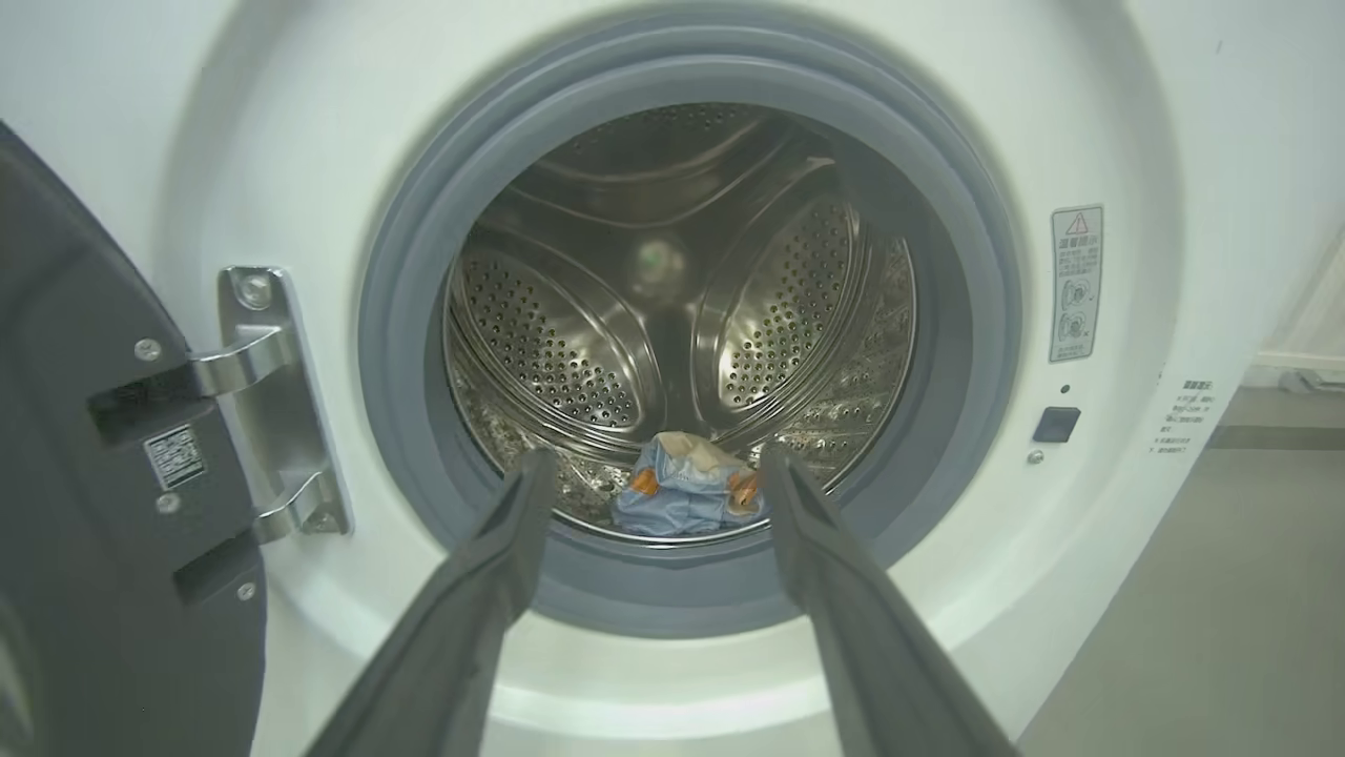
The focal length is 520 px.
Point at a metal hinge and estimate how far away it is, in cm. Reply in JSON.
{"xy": [254, 371], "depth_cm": 20.7}
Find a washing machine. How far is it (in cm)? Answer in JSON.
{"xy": [422, 238], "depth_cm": 21.5}
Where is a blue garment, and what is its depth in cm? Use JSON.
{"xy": [688, 495], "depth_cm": 42.7}
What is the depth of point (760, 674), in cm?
35.7
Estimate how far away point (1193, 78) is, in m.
0.201
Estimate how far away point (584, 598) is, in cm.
31.5
